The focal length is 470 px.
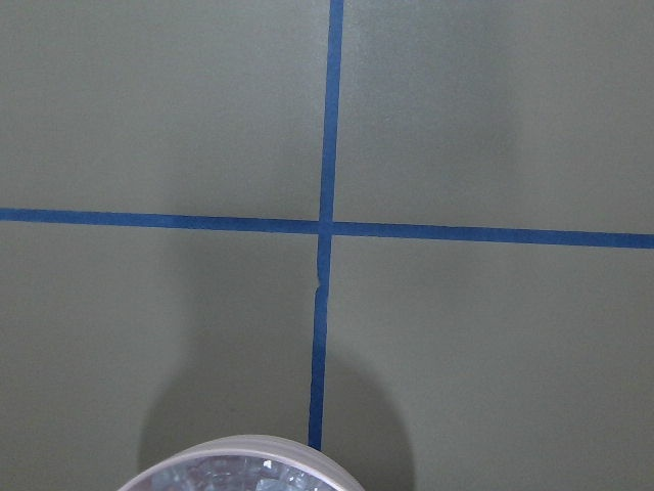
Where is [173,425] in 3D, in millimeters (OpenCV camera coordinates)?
(-117, 137, 358)

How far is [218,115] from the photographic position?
1.165 ft

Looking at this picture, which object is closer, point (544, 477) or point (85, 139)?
point (544, 477)

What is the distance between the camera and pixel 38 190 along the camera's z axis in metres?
0.366

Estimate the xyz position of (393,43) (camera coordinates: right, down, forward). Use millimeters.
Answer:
(48, -147, 345)

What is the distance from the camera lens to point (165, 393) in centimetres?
35.8

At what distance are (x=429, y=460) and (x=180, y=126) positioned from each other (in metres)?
0.309

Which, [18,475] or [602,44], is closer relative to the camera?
[602,44]

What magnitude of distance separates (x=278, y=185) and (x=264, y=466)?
0.625ft

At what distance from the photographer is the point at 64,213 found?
1.195 ft

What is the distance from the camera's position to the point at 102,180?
0.362m

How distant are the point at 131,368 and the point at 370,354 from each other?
0.182 meters

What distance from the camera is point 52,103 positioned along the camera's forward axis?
365 millimetres

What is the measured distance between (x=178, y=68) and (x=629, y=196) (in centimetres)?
34.2

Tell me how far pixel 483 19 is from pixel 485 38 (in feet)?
0.044

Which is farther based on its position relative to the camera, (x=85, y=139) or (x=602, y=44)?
(x=85, y=139)

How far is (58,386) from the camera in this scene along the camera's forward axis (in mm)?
364

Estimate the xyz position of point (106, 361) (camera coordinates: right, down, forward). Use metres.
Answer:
(-0.170, 0.090, 0.362)

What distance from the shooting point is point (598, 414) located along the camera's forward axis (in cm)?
33.5

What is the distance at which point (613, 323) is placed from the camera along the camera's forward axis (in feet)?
1.095

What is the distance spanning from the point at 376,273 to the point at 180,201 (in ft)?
0.516
